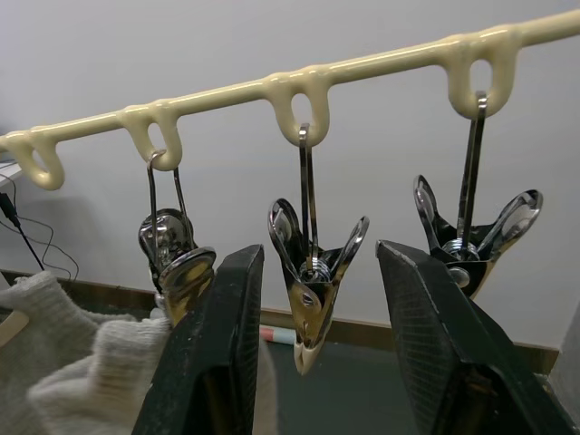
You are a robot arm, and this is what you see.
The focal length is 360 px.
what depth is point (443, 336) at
6.4 centimeters.
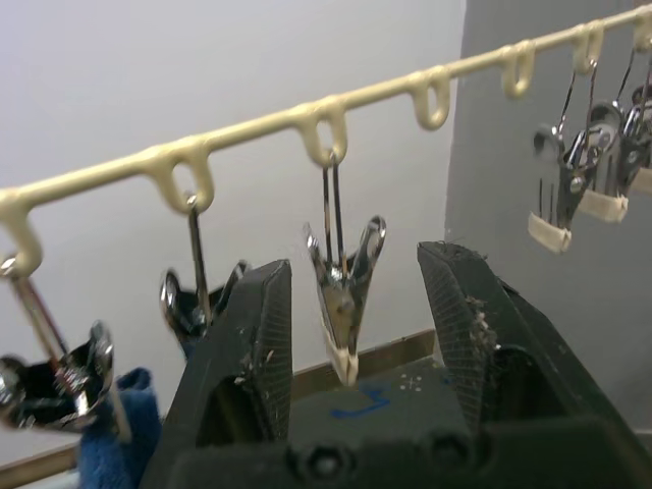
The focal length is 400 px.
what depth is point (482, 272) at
8.1 centimeters.
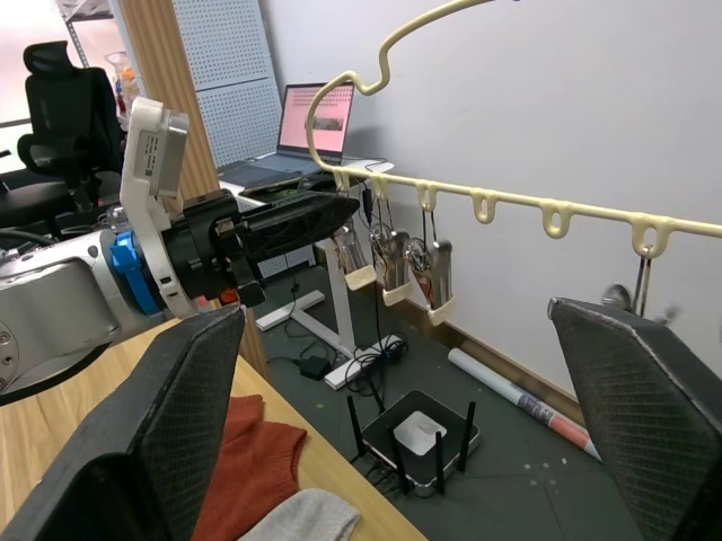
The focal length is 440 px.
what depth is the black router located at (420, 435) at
108.5 centimeters.
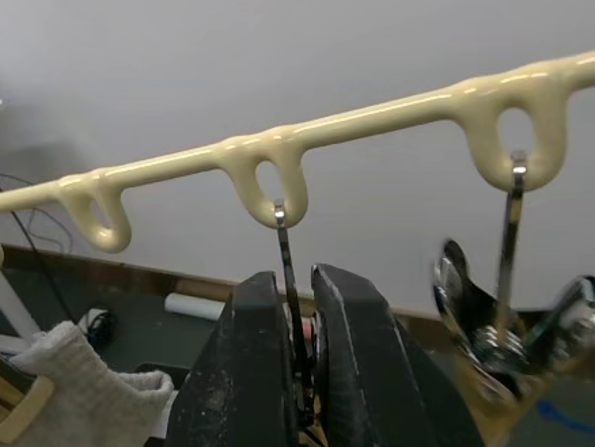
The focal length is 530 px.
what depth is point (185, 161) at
11.6 centimeters.
